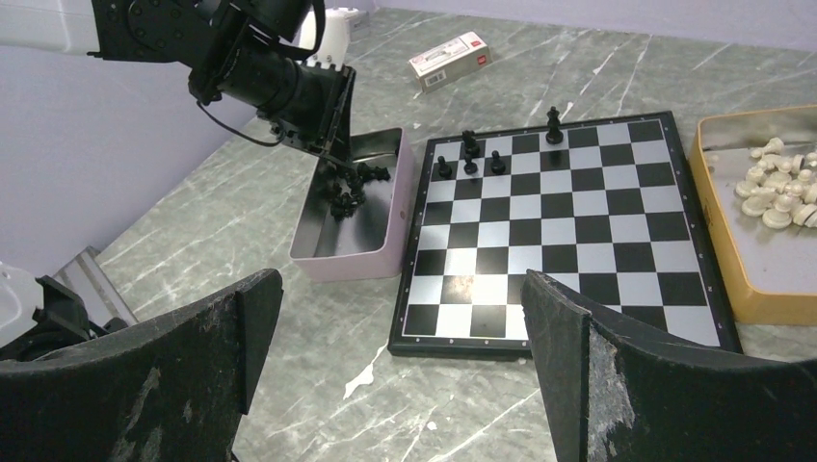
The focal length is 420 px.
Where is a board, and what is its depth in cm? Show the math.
Position in the image: (588, 217)
Endpoints: (409, 239), (705, 231)
Size in pixels = sqrt((705 - 409)^2 + (239 - 231)^2) = 296 px
Real size ≈ 27.9 cm
Depth = focal length * real size / size in pixels = 420 * 27.9 / 296 = 39.6 cm
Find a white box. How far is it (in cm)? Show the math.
Position in the image: (452, 60)
Endpoints: (416, 77), (486, 44)
Size in pixels = sqrt((486 - 416)^2 + (77 - 44)^2) = 77 px
Real size ≈ 11.3 cm
Depth = focal length * real size / size in pixels = 420 * 11.3 / 77 = 61.6 cm
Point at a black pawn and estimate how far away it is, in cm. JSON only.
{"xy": [446, 170], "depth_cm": 49.7}
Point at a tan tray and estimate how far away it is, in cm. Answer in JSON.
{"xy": [767, 257], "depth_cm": 35.1}
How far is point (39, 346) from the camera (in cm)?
35.9
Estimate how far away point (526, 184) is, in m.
0.454
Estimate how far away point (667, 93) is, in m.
0.495
